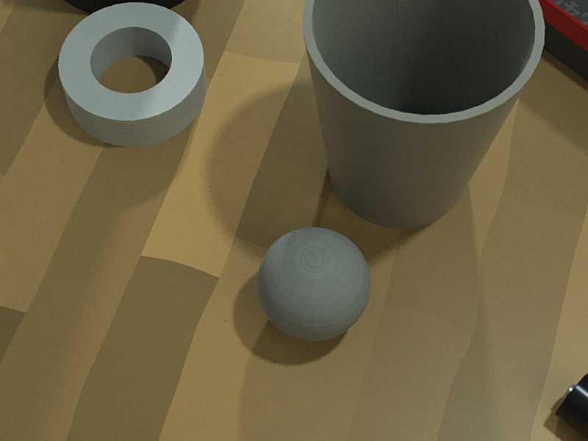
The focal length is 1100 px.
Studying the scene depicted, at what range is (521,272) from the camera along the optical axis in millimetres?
411

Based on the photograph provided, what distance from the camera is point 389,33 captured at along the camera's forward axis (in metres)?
0.403

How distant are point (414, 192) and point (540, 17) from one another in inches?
2.90

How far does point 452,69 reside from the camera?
41.1 cm

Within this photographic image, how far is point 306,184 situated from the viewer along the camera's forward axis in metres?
0.428

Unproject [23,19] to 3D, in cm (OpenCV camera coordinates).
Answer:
(-11.4, -8.5, 46.5)

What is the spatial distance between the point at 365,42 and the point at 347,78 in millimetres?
15

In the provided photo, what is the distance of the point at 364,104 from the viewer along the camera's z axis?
33.6cm

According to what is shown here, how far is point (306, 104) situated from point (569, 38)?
4.26 inches

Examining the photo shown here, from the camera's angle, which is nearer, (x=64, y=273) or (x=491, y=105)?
(x=491, y=105)

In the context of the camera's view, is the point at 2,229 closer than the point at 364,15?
No

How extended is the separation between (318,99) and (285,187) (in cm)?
6.7

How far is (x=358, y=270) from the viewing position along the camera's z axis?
374 mm

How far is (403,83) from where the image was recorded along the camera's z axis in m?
0.426

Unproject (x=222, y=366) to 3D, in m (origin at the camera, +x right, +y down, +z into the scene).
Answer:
(-0.025, 0.052, 0.393)

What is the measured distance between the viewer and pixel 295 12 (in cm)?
46.7

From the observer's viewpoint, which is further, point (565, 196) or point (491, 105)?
point (565, 196)

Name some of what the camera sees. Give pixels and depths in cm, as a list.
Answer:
- ball (313, 284): 36.6 cm
